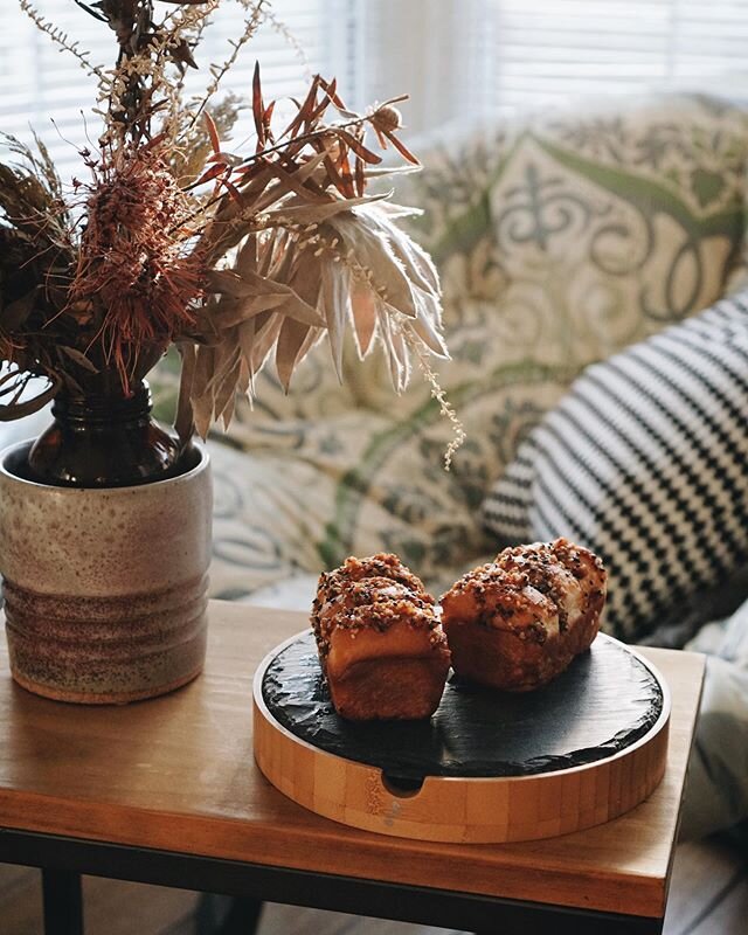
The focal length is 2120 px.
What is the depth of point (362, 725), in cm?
113.5
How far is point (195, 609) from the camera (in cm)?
127.7
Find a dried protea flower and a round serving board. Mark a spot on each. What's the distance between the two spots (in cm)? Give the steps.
Dried protea flower: at (134, 258), depth ≈ 113.4 cm
Round serving board: at (468, 750), depth ≈ 111.0 cm
Offset across the image ≈ 31.5 cm
Depth offset = 113.4 - 111.0 = 2.4 cm
Distance = √(offset across the image² + depth offset²) = √(31.5² + 2.4²) = 31.6 cm
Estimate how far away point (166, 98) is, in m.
1.188
